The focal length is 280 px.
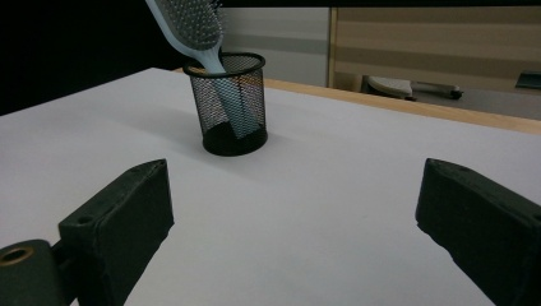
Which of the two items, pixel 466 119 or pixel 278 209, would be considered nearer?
pixel 278 209

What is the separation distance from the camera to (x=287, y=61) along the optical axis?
5.272ft

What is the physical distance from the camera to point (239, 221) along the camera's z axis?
0.778 ft

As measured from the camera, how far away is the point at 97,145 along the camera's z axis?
0.36 meters

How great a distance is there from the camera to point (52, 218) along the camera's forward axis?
25.3 centimetres

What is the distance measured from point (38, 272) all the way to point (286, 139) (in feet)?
1.00

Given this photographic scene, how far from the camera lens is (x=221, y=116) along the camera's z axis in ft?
0.98

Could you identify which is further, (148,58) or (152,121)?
(148,58)

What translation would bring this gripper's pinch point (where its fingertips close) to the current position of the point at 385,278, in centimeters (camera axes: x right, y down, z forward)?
(6.9, 7.8, 7.2)

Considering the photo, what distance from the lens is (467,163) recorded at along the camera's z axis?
0.926ft

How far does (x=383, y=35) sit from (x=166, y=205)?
4.786 ft

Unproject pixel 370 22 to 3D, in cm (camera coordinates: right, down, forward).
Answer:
(47.4, -61.5, 130.0)

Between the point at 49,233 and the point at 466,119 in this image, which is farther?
the point at 466,119

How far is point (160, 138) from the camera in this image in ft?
1.22

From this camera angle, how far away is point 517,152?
293mm

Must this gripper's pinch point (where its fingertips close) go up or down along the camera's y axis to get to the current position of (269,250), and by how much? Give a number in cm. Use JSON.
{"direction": "down", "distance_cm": 6.8}

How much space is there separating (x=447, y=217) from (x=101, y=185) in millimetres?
311

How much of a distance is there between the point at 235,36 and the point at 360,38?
0.76 metres

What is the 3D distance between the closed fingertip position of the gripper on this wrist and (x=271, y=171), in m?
0.18

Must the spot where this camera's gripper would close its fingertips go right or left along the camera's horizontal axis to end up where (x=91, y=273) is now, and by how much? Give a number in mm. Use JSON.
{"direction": "left", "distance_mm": 47}

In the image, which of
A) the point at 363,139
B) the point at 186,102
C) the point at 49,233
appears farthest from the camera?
the point at 186,102

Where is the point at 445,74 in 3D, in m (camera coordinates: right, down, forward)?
(0.798, -0.354, 1.249)

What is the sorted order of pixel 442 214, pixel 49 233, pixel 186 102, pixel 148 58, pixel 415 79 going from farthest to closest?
pixel 415 79
pixel 148 58
pixel 186 102
pixel 49 233
pixel 442 214

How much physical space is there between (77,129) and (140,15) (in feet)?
2.22

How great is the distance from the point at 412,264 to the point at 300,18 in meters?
1.48

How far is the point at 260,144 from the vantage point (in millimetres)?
334

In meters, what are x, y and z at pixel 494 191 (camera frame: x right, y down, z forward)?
(0.059, 0.010, 0.072)
